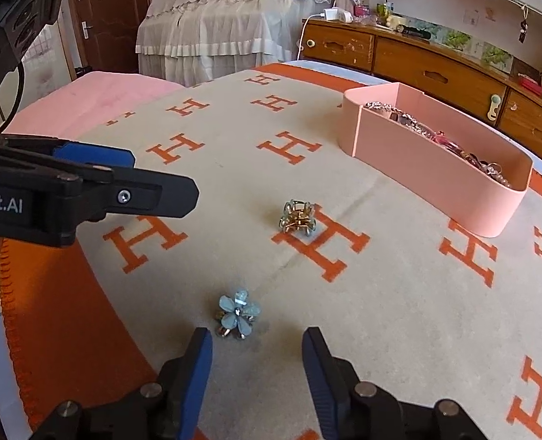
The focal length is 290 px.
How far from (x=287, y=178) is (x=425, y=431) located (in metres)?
0.19

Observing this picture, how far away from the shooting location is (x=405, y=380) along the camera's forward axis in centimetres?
10.6

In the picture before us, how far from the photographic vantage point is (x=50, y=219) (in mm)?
60

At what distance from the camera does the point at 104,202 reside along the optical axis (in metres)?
0.09

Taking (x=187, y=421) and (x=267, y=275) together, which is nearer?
(x=187, y=421)

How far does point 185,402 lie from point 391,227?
160 millimetres

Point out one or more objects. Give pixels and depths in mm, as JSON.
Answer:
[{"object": "wooden dresser", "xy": [444, 64], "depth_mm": 720}, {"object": "pink oval jewelry box", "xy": [435, 162], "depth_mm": 181}, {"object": "light blue flower clip", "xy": [237, 315], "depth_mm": 121}, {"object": "cream-and-orange H-patterned blanket", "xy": [397, 322], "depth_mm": 128}]

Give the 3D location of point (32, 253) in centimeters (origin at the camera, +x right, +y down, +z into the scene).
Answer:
(-18.4, 1.8, 16.5)

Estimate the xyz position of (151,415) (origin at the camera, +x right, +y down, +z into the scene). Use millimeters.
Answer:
(-33, 54, 61)

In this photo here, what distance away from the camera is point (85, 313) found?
0.13 metres

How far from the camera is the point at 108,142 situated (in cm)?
28.9

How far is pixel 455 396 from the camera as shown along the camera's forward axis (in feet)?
0.32

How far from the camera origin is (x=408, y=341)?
0.394ft

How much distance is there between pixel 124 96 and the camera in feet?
2.80

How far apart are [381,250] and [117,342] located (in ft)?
0.51

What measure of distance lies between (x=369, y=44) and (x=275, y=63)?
0.61 meters

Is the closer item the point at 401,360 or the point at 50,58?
the point at 401,360

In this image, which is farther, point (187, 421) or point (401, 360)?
point (401, 360)
